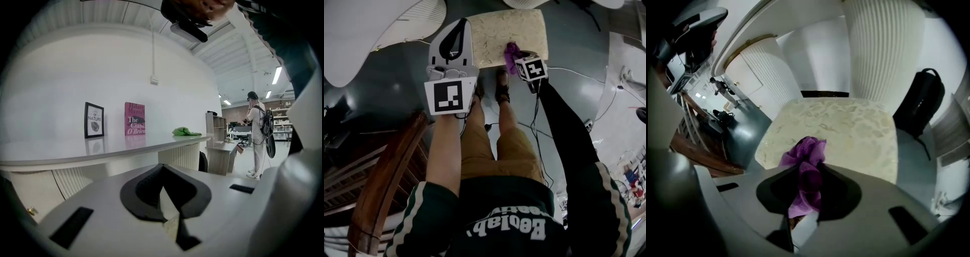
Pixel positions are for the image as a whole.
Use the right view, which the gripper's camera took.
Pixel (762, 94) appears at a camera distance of 0.43 m.
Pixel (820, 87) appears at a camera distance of 0.78 m.
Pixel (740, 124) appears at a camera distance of 1.55 m.
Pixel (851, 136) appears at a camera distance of 0.13 m.
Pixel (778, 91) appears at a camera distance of 0.45 m.
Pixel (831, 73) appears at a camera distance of 0.58 m.
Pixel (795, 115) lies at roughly 0.21 m from the camera.
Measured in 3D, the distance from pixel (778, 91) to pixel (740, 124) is 1.86 m.
